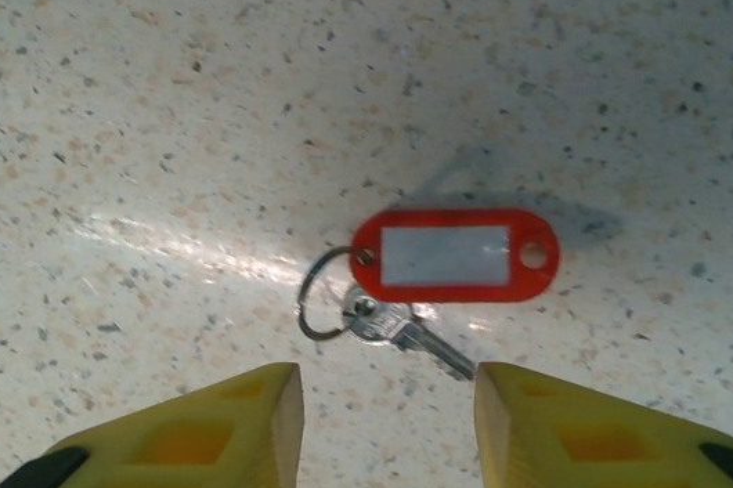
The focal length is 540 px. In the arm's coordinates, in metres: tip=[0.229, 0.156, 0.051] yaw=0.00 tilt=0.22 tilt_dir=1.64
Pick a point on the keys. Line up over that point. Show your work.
Keys: pixel (455, 256)
Where the gripper would land: (390, 297)
Error right in the picture ≈ 0.015 m
Error up in the picture ≈ 0.010 m
Picture right, in the arm's axes = (cos(yaw), sin(yaw)) = (cos(0.00), sin(0.00)) = (1.000, 0.000)
Picture up, in the arm's axes = (-sin(yaw), cos(yaw)) = (0.000, 1.000)
Move = error right * picture right + error up * picture up = 0.015 * (1.000, 0.000) + 0.010 * (0.000, 1.000) = (0.015, 0.010) m
Target = tip + move = (0.229, 0.156) + (0.015, 0.010) = (0.244, 0.166) m
Length of the move = sqrt(0.015^2 + 0.010^2) = 0.018 m
Lined up to begin with (within 0.02 m)? 0.018 < 0.02, so yes
